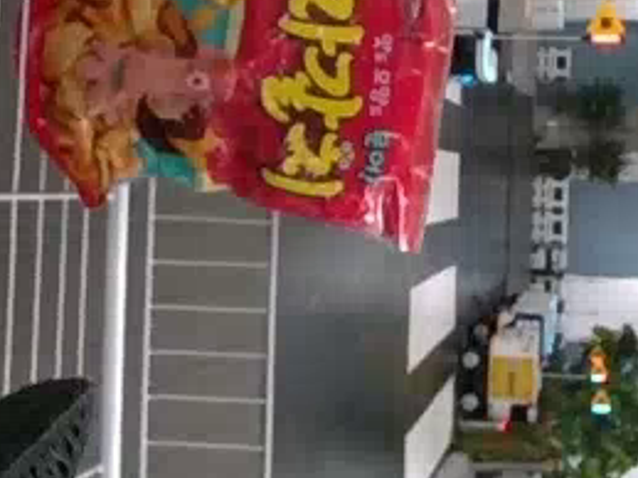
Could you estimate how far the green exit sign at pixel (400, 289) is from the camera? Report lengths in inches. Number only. green exit sign not found
